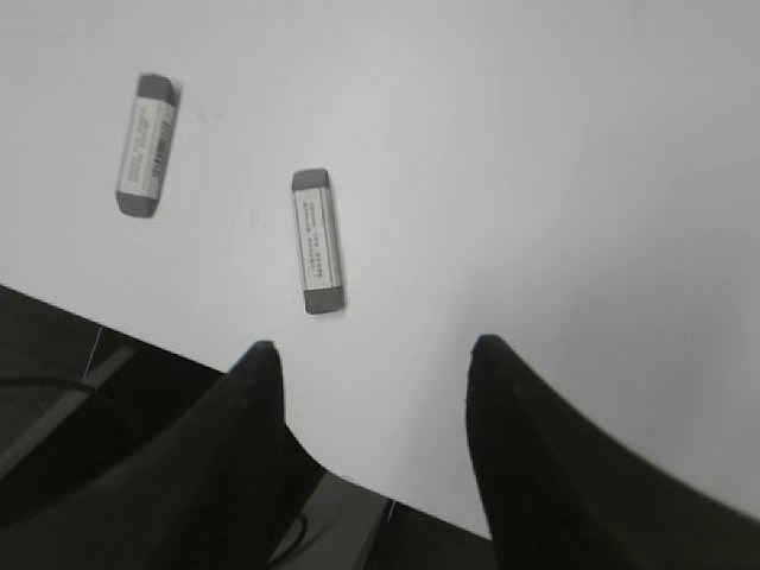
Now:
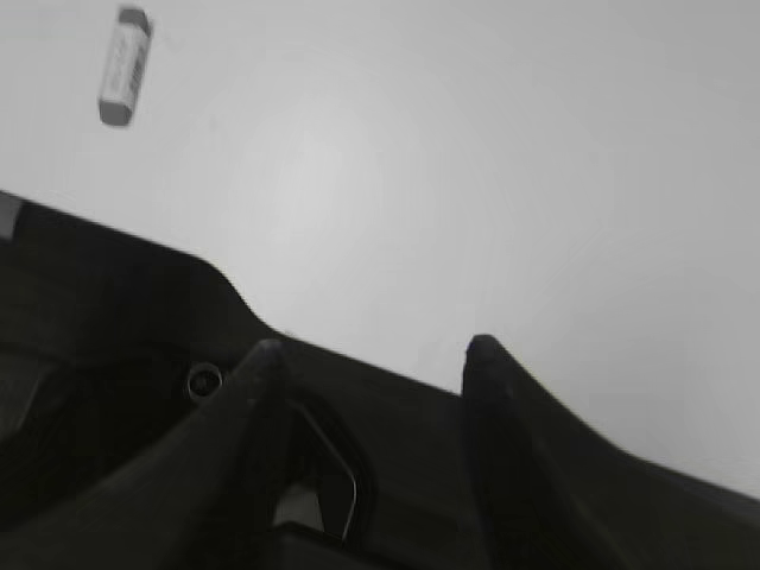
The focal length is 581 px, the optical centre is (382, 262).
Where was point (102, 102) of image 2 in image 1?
[121, 195]
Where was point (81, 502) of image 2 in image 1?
on the gripper
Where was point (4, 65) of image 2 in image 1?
[3, 135]
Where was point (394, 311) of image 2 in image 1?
hidden
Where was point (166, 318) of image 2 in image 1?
hidden
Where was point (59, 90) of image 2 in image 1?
[71, 170]
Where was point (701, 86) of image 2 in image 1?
out of view
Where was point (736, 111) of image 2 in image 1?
out of view
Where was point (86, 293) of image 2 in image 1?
hidden
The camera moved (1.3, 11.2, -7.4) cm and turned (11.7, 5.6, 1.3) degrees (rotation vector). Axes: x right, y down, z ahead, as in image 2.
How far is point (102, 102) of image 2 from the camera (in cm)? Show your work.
In image 1: (121, 195)
Lens distortion: small
Without the rotation = (121, 195) rotated by (-11.7, -5.6, -1.3) degrees = (50, 321)
Parallax in y = 321 - 102 = 219 px
Pixels from centre = 321 - 262 = 59 px
Depth = (focal length * move down - pixels from centre * move ahead) / parallax = (581 * 11.2 - 59 * (-7.4)) / 219 = (6507.2 - (-436.6)) / 219 = 6943.8 / 219 = 31.7 cm
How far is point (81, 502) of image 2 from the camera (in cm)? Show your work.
In image 1: it moves with the camera, so can't triangulate
Estimated depth: about 6.6 cm
